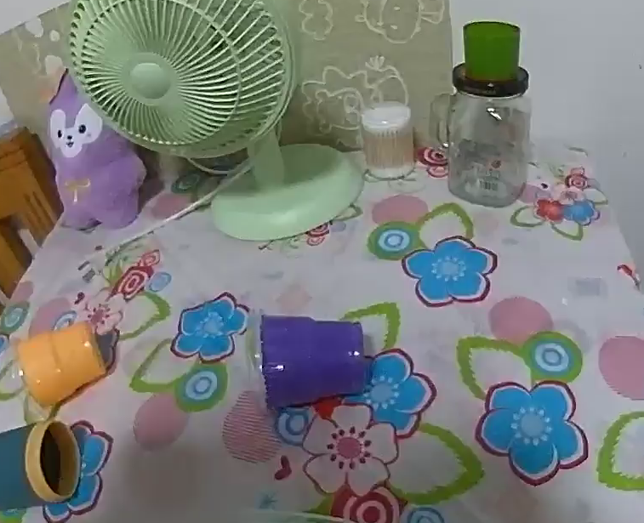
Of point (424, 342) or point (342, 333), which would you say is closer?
point (342, 333)

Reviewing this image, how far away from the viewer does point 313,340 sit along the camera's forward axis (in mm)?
360

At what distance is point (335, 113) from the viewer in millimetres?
645

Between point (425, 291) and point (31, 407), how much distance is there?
0.398 m

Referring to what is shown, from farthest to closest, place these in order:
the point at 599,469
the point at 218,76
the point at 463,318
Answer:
the point at 463,318
the point at 218,76
the point at 599,469

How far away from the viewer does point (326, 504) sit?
1.059 feet

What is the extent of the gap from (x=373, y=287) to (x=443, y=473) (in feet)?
0.631

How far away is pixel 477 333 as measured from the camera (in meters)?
0.409

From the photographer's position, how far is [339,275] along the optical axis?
491 mm

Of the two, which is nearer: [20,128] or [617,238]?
[617,238]

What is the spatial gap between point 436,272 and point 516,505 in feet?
0.757

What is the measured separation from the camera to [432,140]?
64.8 centimetres

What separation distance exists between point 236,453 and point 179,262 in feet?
0.839

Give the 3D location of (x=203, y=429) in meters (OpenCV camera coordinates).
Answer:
(-0.096, 0.128, 0.390)

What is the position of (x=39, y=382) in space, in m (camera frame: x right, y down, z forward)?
(-0.244, 0.087, 0.393)

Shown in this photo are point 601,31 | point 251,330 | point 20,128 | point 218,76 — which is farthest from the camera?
point 20,128

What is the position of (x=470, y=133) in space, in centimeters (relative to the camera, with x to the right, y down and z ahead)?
(13.9, -12.9, 48.9)

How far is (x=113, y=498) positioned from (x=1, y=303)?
76.7 cm

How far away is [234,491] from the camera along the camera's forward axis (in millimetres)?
345

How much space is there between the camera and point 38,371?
39.7 centimetres

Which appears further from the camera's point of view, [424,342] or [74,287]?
[74,287]

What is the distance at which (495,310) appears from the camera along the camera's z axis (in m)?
0.423

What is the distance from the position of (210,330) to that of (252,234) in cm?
13.1
